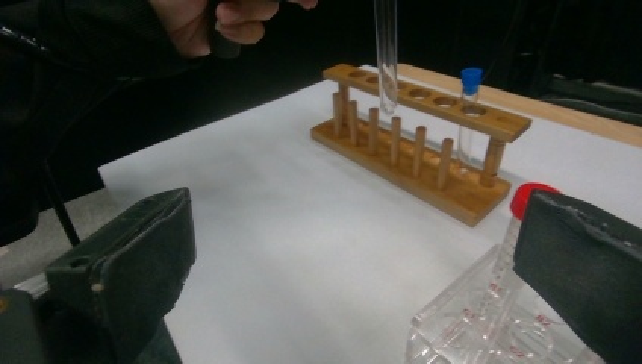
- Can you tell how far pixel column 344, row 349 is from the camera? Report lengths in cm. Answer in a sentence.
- Pixel column 344, row 349 appears at a camera distance of 22.7 cm.
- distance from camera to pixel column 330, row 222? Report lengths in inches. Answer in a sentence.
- In this image, the depth of pixel column 330, row 222 is roughly 12.8 in.
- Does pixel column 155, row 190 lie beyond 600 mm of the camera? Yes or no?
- No.
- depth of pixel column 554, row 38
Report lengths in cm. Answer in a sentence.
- The estimated depth of pixel column 554, row 38 from the camera is 142.1 cm.
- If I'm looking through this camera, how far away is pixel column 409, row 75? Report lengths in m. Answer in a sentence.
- Looking through the camera, pixel column 409, row 75 is about 0.655 m away.
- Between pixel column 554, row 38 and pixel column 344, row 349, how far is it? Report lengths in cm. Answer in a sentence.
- Going straight from pixel column 344, row 349 to pixel column 554, row 38 covers 172.6 cm.
